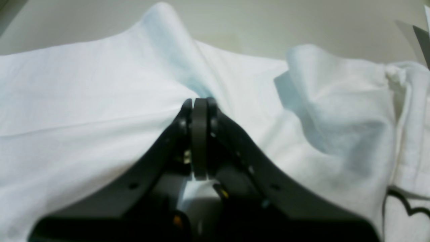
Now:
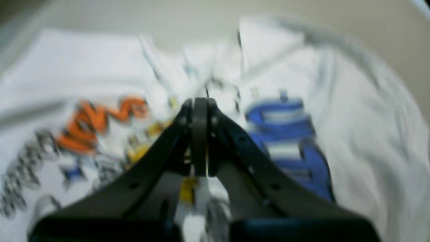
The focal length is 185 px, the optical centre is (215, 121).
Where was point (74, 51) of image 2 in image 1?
out of view
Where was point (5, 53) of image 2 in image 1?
out of view
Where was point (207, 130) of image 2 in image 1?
on the gripper
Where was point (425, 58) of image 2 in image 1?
out of view
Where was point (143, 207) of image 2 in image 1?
on the gripper
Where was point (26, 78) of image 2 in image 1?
out of view
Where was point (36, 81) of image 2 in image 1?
out of view
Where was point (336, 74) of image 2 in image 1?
out of view
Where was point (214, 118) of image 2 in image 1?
on the gripper
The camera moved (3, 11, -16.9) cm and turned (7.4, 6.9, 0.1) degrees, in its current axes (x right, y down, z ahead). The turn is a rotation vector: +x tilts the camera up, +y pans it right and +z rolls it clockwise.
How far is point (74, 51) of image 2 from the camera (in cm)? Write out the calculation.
Same point in image 1: out of view, so can't triangulate
Estimated depth ≈ 25.8 cm
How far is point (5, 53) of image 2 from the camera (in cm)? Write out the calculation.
Same point in image 1: out of view, so can't triangulate
Estimated depth ≈ 24.7 cm
